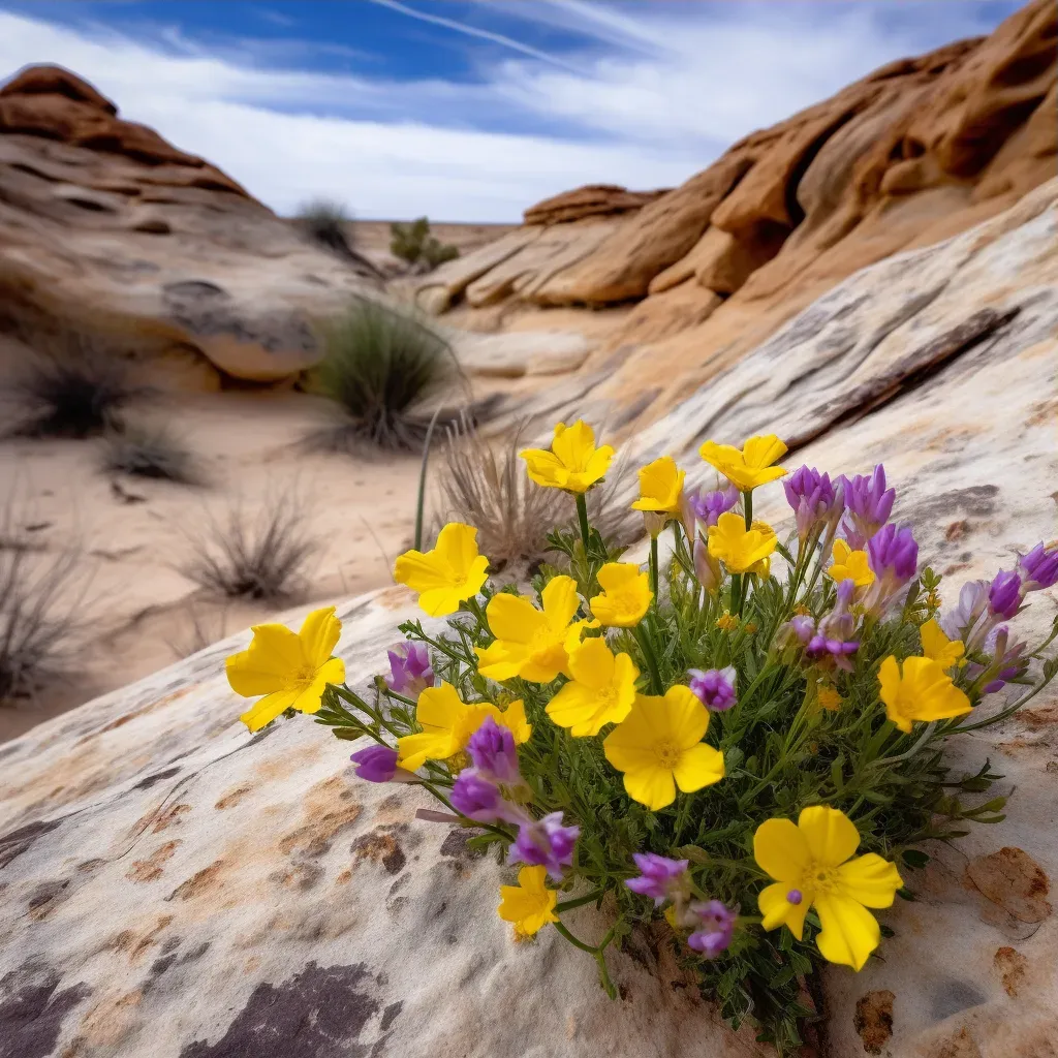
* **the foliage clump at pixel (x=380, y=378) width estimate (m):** 0.6
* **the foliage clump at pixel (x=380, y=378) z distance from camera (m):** 3.8
